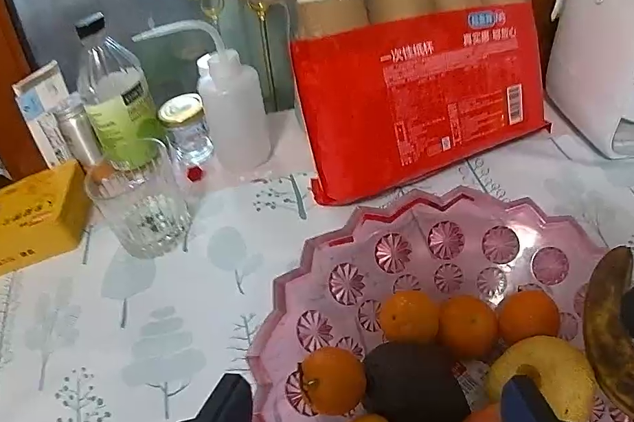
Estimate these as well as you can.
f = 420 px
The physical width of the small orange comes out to 42 millimeters.
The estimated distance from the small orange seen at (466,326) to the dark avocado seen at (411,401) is 73 millimeters.
